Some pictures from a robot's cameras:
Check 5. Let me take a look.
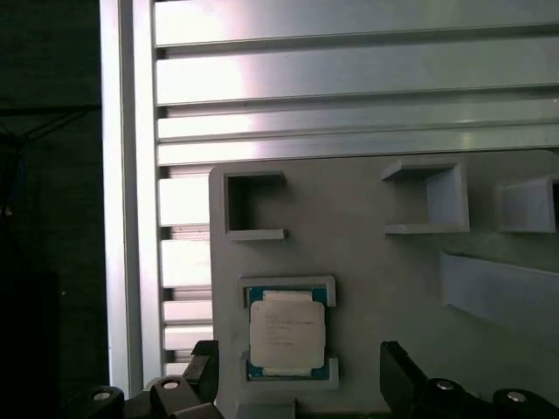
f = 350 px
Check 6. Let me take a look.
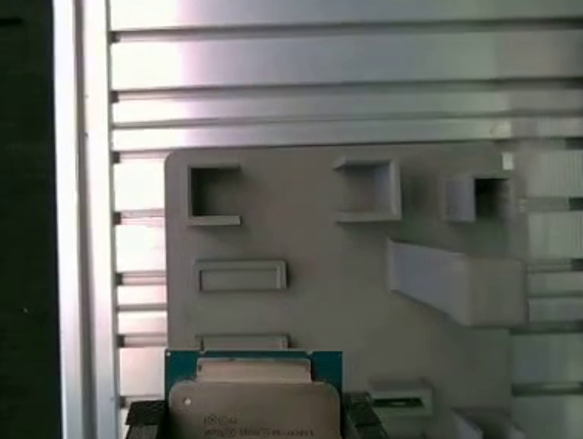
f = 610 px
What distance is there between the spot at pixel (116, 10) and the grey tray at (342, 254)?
approx. 219 millimetres

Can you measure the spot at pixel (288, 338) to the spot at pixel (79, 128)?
approx. 192 millimetres

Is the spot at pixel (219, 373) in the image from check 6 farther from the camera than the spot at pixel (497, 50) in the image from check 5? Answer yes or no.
no

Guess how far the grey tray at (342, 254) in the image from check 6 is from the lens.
approx. 400 millimetres

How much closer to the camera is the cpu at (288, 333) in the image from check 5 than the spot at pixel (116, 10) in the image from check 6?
190 millimetres

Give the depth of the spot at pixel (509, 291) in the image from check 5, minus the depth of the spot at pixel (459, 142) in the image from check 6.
-266 millimetres

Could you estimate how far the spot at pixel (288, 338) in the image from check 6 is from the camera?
approx. 396 millimetres

